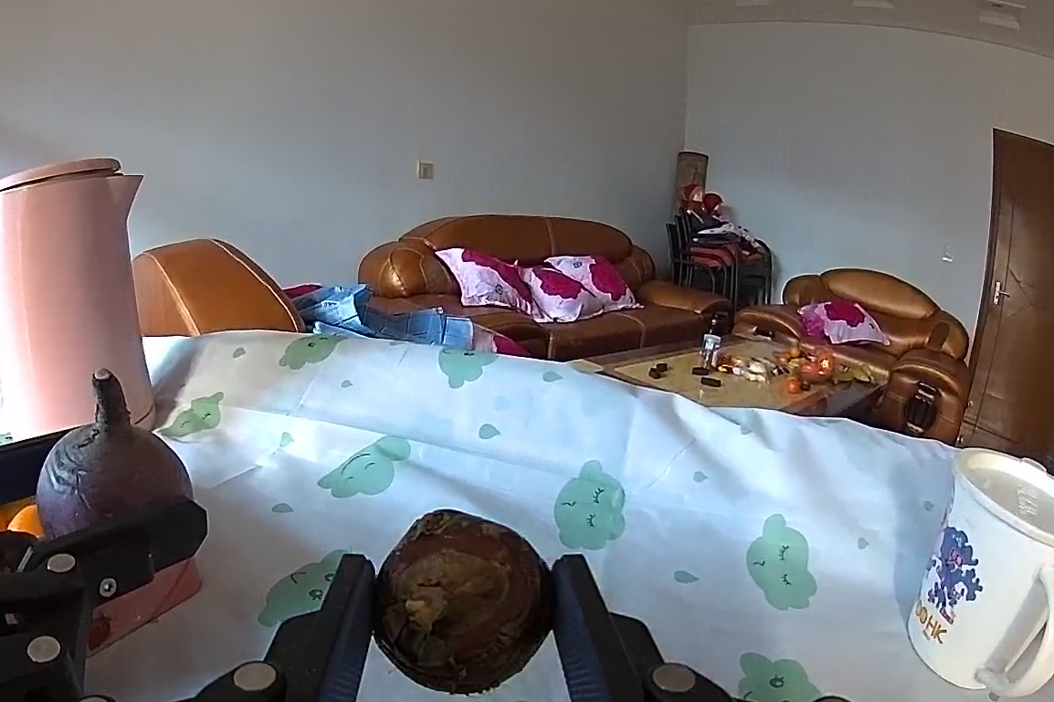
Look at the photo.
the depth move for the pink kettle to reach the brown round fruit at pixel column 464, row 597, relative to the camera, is closer
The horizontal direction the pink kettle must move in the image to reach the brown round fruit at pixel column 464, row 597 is right.
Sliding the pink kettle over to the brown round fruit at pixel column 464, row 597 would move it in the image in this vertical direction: down.
